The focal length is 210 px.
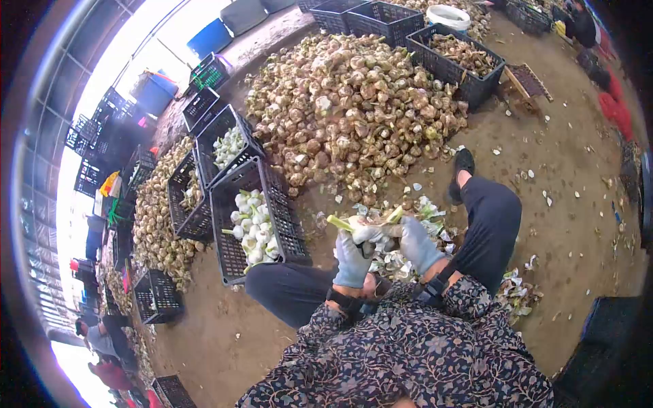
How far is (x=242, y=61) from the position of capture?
55.48 inches

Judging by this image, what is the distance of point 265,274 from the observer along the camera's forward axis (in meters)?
0.51

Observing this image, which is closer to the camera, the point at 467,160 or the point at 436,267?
the point at 436,267

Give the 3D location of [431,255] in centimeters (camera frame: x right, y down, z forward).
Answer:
(18.0, 10.3, 35.9)

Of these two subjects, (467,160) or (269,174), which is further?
(269,174)

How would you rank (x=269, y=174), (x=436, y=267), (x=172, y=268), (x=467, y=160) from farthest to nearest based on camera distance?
(x=172, y=268), (x=269, y=174), (x=467, y=160), (x=436, y=267)

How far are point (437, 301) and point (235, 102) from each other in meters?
1.62

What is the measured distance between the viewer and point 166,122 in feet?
5.46

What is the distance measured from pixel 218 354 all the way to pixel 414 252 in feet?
3.93

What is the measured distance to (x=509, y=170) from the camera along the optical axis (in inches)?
26.44

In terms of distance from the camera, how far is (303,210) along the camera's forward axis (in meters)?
0.91

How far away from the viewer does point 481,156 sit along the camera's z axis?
71.8 cm

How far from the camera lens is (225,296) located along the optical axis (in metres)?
0.93

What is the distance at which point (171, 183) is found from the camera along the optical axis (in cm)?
99.2

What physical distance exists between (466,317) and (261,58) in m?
1.95

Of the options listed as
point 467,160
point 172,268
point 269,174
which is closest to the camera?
point 467,160

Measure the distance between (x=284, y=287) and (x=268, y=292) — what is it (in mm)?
48

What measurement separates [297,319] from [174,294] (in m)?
1.04

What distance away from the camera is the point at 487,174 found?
0.70 metres

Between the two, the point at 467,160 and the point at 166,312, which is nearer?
the point at 467,160

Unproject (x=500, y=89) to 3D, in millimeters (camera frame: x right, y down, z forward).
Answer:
(880, -600, 741)

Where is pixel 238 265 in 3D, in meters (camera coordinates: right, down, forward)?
(-0.405, 0.267, 0.769)

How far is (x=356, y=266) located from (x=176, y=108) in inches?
96.45
